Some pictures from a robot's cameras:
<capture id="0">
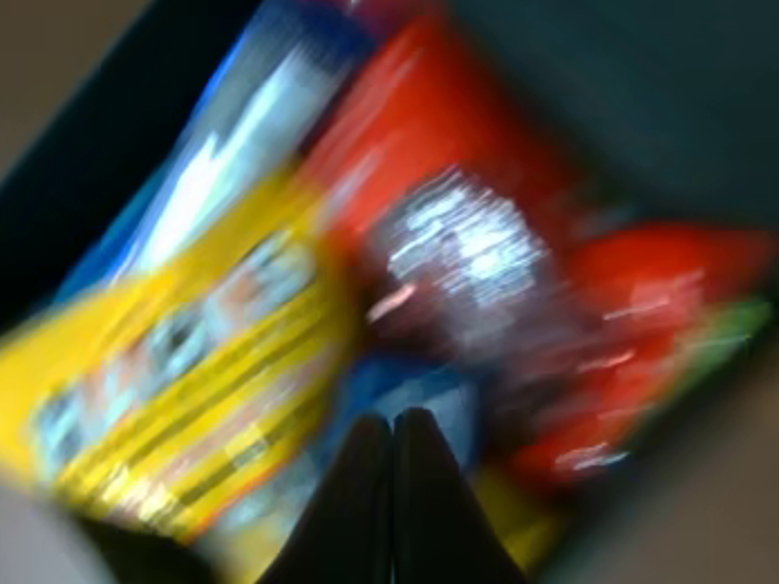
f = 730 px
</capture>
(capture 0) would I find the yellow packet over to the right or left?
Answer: left
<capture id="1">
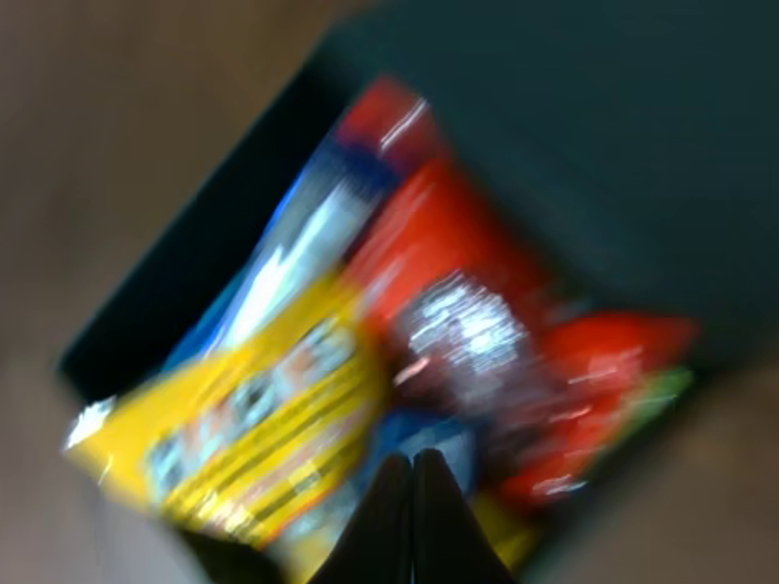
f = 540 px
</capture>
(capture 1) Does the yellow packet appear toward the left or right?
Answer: left
